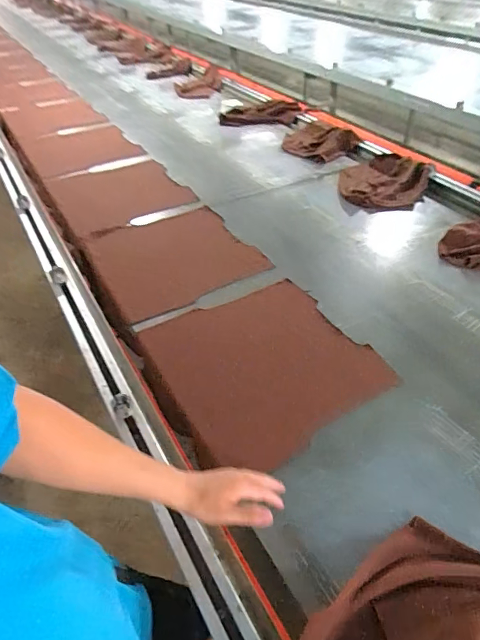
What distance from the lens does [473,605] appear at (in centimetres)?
48.5

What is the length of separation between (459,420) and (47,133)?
2.561m

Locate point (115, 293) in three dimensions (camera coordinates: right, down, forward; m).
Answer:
(-0.368, -0.072, 1.306)

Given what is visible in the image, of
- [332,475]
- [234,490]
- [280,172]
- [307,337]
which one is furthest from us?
[280,172]

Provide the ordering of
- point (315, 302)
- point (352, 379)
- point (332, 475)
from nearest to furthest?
point (332, 475), point (352, 379), point (315, 302)

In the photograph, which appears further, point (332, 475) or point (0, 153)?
point (0, 153)

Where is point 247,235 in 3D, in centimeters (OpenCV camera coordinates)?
(3.1, -27.5, 145.5)

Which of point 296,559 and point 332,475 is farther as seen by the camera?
point 332,475

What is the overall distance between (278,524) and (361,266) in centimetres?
80.7

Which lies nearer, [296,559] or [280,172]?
[296,559]

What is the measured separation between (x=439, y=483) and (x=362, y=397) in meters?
0.227

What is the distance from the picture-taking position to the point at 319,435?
76.0 cm

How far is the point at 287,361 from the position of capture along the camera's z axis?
0.936m

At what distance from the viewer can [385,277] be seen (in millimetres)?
1147

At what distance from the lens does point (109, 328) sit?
1.108m

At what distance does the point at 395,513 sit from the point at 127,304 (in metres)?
0.965

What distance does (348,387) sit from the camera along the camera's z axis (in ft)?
2.797

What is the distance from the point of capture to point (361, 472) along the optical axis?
26.91 inches

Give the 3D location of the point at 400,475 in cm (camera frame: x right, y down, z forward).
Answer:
(27.7, 26.8, 66.7)

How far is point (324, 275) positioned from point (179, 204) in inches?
26.47

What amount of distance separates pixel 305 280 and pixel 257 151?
1.135 meters

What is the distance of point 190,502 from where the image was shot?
0.518 meters

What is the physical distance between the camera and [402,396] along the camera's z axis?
796mm
